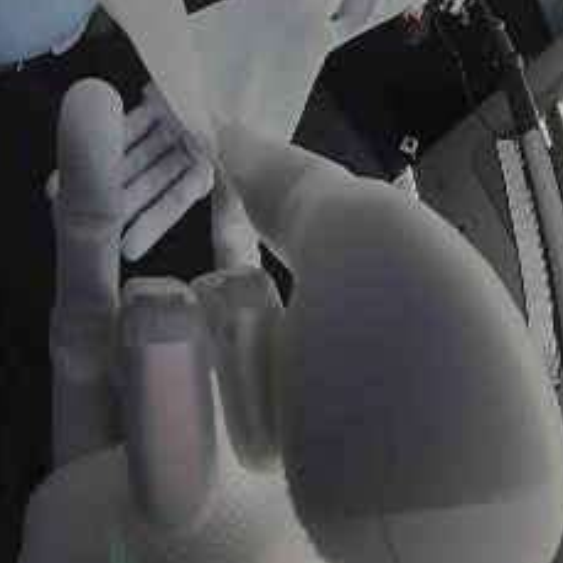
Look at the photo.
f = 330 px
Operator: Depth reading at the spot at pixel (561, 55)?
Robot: 186 centimeters
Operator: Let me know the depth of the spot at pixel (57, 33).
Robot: 17 centimeters
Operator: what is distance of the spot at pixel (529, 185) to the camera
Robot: 46 centimeters
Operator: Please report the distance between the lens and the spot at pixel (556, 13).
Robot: 186 centimeters
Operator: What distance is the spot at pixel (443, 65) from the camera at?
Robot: 234 centimeters
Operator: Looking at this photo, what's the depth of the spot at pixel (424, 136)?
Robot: 265 centimeters
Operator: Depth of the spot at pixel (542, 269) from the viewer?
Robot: 41 centimeters
